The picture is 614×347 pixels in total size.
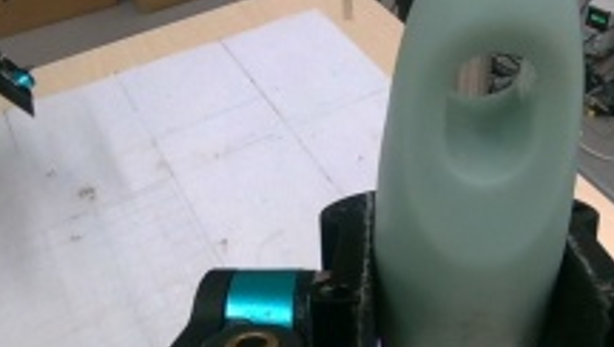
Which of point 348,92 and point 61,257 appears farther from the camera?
point 348,92

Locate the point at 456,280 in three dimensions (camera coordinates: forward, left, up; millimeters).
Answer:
(77, -19, -14)

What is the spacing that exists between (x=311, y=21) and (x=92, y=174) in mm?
329

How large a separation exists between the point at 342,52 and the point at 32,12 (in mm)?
1630

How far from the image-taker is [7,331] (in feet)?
1.706

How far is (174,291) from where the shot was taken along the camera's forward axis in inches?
20.74

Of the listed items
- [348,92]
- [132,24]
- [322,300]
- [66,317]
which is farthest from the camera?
[132,24]

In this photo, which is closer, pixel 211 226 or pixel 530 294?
pixel 530 294

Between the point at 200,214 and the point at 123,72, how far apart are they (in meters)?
0.258

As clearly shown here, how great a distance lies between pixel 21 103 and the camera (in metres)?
0.539

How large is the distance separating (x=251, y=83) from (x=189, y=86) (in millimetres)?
71

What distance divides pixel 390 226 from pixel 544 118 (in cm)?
2.4

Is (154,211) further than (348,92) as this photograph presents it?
No

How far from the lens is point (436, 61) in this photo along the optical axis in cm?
6.8

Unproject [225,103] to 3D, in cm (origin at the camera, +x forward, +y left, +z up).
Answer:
(69.9, 8.5, 7.4)

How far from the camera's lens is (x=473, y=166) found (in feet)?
0.242

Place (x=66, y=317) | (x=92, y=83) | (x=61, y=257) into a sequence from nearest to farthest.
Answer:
(x=66, y=317) < (x=61, y=257) < (x=92, y=83)

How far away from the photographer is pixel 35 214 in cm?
61.0

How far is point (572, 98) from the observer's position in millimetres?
69

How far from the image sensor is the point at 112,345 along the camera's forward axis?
19.59 inches

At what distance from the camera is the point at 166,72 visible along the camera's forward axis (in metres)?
0.750

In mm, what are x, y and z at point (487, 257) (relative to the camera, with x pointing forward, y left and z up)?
(75, -23, -11)

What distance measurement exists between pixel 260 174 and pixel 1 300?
24.4 cm
